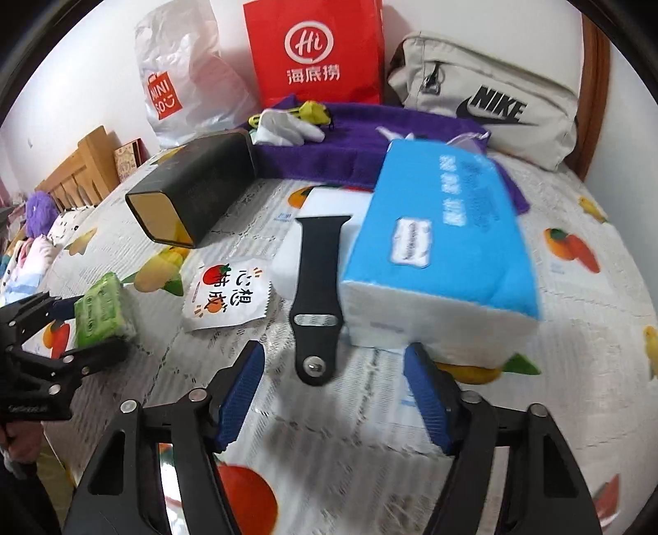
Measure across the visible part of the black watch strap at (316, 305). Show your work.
True size: about 9.3 cm
Edge pixels: (312, 386), (322, 216)
Size in pixels = sqrt((322 - 312)^2 + (386 - 216)^2) = 170 px
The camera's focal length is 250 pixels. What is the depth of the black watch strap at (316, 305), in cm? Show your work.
Distance from the camera = focal length * true size / size in pixels = 250 * 9.3 / 170 = 13.7 cm
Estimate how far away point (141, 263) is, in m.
0.193
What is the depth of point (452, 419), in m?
0.064
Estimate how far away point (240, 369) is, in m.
0.090
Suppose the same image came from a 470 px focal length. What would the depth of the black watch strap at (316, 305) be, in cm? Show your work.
Distance from the camera = focal length * true size / size in pixels = 470 * 9.3 / 170 = 25.7 cm
